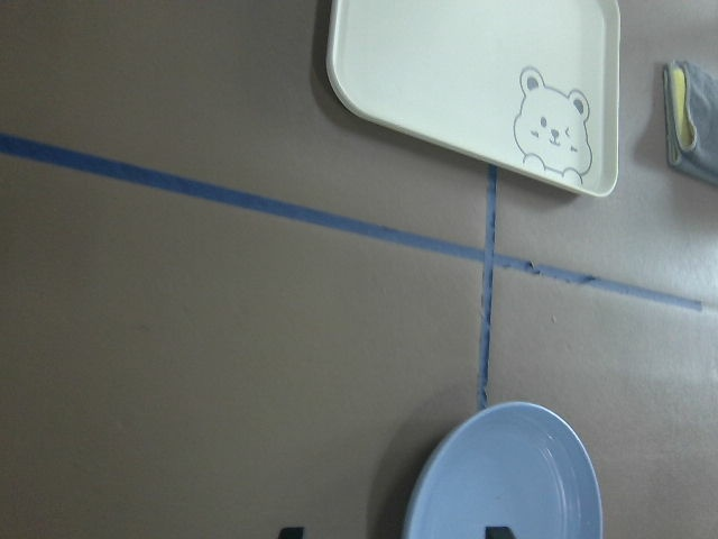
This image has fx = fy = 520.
Compute the depth of pixel [664, 103] in camera coordinates. Answer in centimeters. Digits only. 57.5
Compute the depth of pixel [697, 102] in camera coordinates. Answer in centimeters. Digits only. 59.3
Compute the depth of pixel [580, 80] in camera coordinates. Answer in centimeters. Digits only. 49.7
